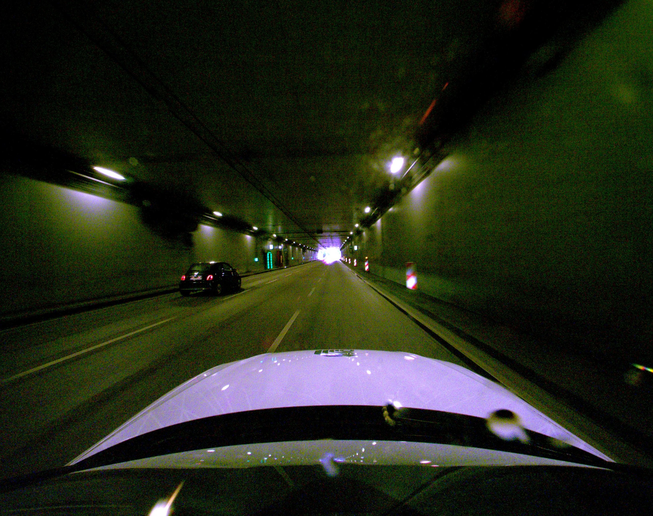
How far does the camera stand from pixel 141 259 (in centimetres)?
1163

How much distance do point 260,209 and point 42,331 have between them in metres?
13.3

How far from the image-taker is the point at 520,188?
4.34 m

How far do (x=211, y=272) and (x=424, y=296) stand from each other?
849 centimetres

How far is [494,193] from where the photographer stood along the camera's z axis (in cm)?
499

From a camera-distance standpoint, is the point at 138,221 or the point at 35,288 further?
the point at 138,221

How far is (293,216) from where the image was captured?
20933mm

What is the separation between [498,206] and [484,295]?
1.94m

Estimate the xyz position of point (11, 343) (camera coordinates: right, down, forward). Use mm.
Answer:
(-6305, 1681, 4817)

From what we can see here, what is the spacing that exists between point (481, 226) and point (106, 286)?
1320cm

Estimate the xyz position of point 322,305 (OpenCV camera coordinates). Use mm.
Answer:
(-270, 1559, 7806)

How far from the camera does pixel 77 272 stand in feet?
28.6

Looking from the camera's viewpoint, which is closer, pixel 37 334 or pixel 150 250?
pixel 37 334

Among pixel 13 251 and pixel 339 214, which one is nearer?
pixel 13 251

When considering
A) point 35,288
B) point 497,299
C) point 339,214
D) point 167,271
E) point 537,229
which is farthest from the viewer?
point 339,214

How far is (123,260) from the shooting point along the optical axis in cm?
1059

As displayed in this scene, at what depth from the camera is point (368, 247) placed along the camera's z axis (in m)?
23.9

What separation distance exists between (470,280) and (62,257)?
1269 centimetres

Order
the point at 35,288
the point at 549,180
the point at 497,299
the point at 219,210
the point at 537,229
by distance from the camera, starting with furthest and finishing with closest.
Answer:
the point at 219,210 → the point at 35,288 → the point at 497,299 → the point at 537,229 → the point at 549,180

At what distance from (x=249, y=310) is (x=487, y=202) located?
679 centimetres

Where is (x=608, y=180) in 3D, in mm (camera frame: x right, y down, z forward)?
(3336, -903, 2944)

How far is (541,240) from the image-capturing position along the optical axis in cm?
393

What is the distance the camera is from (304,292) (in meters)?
11.0
